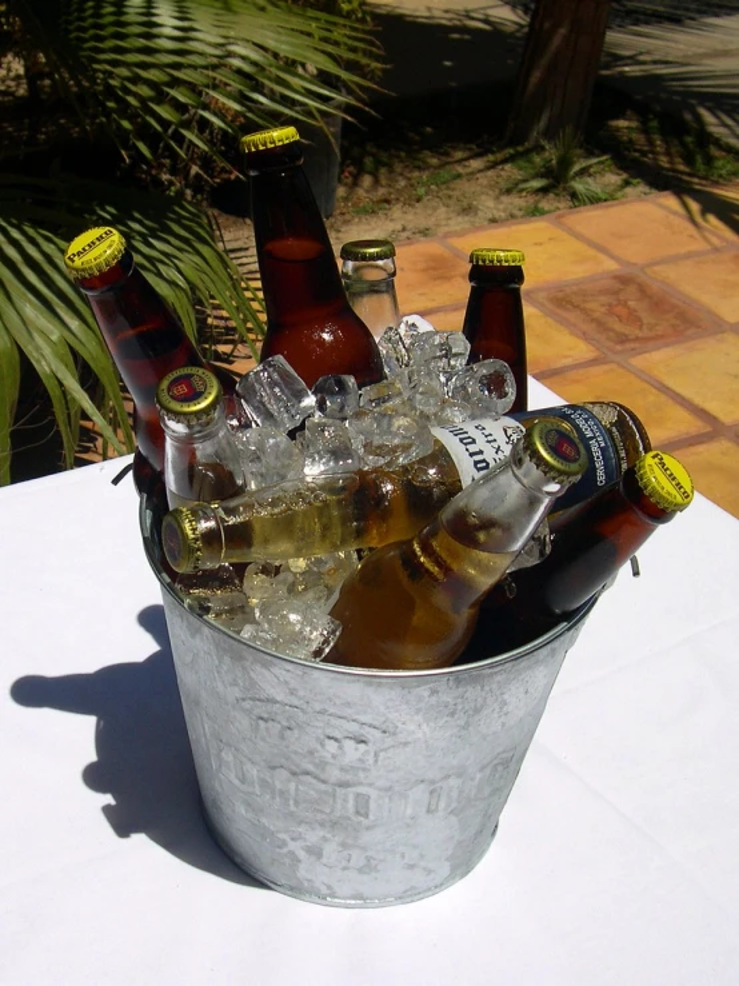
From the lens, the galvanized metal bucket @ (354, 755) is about 26.4 inches away.
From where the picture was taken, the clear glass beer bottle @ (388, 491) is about 28.0 inches away.
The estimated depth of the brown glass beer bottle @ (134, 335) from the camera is 29.5 inches.
